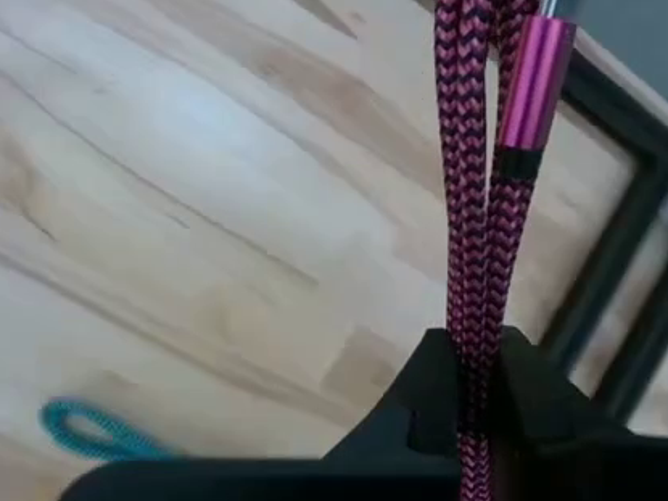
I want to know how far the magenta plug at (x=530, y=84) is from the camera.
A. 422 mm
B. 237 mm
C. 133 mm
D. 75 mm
D.

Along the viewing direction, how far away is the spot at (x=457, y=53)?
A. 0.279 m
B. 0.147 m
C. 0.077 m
C.

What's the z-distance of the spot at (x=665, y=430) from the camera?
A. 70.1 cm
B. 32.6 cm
B.

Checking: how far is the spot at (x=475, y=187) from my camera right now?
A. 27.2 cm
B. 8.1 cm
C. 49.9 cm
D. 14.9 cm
B.

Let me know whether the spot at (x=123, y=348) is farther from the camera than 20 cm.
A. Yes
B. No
A.

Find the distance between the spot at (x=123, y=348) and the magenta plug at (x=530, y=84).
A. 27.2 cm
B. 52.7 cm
A.

